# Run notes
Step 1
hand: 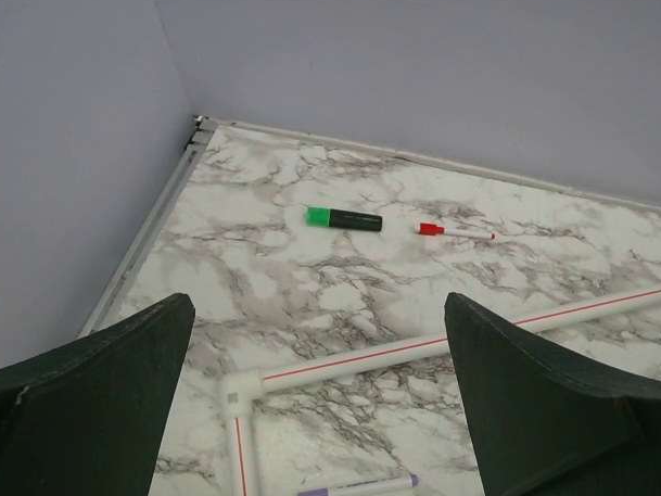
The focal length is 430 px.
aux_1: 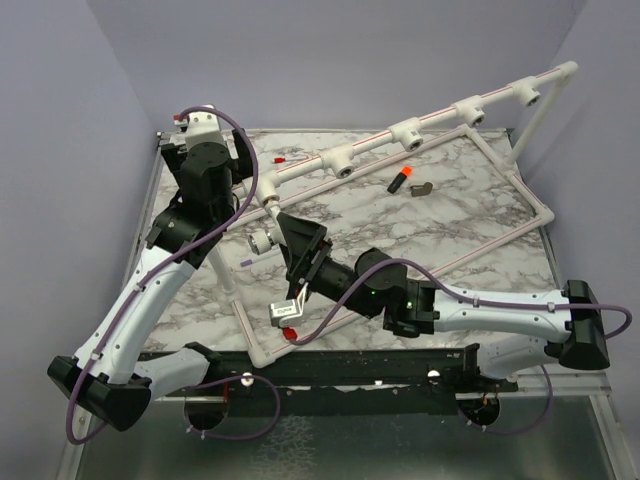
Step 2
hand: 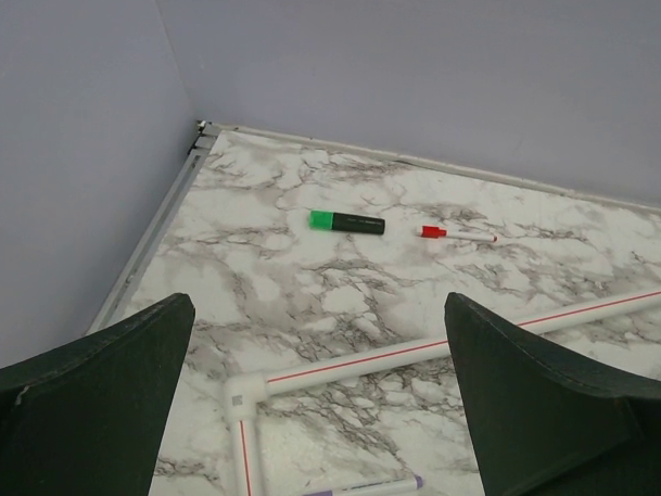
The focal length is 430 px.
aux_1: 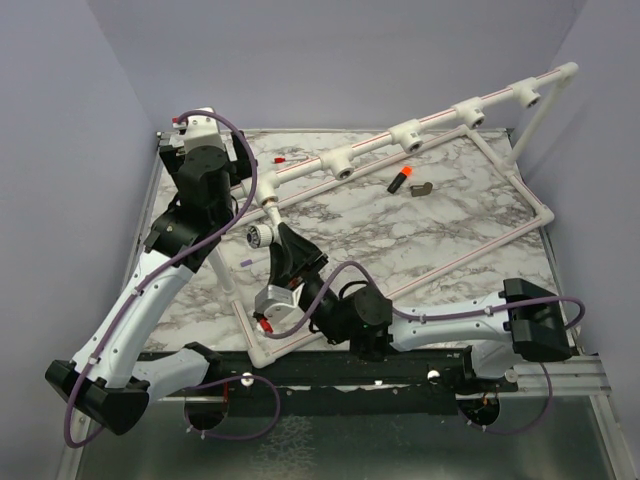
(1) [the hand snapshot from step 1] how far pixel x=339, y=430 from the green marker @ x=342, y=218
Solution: 10.7 inches
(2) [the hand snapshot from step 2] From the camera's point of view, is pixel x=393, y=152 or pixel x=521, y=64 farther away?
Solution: pixel x=393, y=152
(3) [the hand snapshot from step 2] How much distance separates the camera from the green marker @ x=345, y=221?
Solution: 23.2 inches
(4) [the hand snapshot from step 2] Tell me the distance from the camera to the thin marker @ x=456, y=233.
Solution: 23.4 inches
